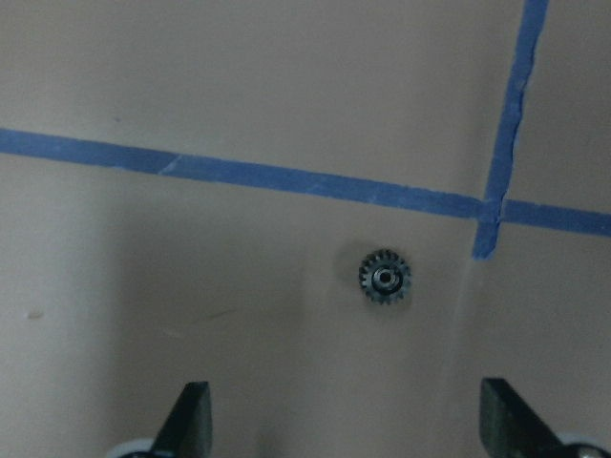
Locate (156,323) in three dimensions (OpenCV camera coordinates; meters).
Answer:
(-0.068, 0.042, 0.197)

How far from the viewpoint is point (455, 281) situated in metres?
0.197

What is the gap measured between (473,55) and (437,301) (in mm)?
106

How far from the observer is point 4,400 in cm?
20.1

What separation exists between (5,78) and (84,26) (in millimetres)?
40

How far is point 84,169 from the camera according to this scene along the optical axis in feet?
0.616

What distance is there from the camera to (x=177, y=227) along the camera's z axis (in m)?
0.192

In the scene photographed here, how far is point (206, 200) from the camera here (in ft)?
0.624

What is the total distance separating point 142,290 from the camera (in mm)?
195

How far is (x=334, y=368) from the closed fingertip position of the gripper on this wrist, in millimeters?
42

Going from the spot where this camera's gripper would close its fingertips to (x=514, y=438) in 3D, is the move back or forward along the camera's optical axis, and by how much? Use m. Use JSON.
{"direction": "back", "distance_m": 0.040}

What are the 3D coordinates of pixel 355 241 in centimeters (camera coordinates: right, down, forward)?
(2.1, 0.5, 19.4)

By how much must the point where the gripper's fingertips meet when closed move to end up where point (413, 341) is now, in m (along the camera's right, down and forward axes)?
(0.035, -0.007, 0.040)

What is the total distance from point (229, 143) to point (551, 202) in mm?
142

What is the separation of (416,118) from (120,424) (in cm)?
19.1

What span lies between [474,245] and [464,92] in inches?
2.60

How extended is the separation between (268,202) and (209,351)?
0.238 ft

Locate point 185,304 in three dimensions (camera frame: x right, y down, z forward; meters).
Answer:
(-0.054, 0.033, 0.196)

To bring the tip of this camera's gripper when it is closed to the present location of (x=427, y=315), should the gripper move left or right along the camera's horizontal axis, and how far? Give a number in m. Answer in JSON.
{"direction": "right", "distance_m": 0.041}

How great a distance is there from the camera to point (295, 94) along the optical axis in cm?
18.5

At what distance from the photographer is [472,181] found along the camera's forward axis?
0.191 meters

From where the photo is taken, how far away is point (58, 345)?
0.649 feet
